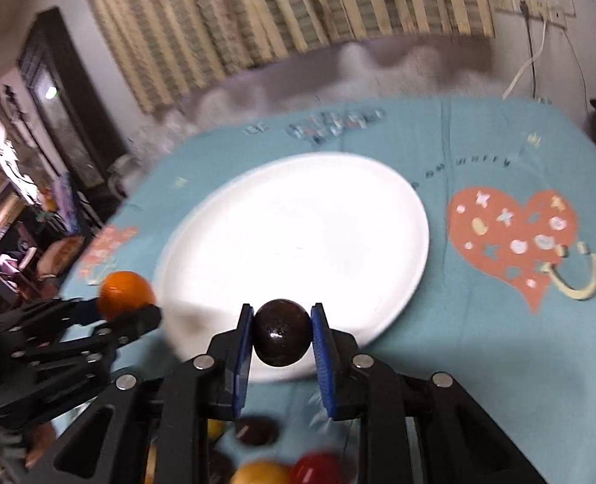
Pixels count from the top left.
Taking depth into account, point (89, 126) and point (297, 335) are 159.1 cm apart.
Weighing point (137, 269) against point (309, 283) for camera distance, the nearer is point (309, 283).
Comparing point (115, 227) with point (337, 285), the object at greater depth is point (115, 227).
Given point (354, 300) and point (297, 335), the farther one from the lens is point (354, 300).
